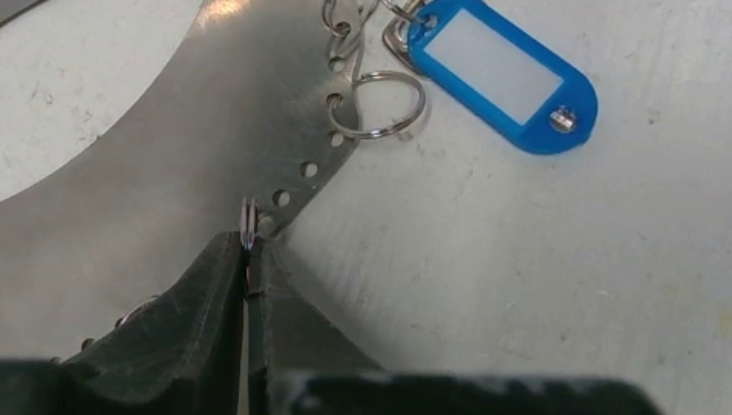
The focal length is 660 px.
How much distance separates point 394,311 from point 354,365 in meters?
0.071

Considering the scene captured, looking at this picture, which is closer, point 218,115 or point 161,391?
point 161,391

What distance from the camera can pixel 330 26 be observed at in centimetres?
16.5

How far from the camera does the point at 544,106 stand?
0.155 m

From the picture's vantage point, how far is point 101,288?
15.5cm

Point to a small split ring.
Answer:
[248, 225]

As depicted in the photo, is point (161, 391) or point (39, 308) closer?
point (161, 391)

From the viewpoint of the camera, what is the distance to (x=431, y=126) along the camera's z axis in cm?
15.9

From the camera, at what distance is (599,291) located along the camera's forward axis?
14.8 centimetres

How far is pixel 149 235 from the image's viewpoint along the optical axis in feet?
0.515

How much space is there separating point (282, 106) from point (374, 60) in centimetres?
2.5

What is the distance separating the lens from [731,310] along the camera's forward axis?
14.6 cm

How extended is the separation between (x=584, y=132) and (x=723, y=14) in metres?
0.043

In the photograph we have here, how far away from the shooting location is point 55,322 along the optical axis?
153 mm

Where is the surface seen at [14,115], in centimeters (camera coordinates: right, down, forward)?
(-9.5, -2.5, 16.7)

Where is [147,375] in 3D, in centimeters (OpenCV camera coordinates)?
(-2.4, 1.9, 7.1)

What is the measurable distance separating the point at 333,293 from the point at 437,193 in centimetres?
3.3
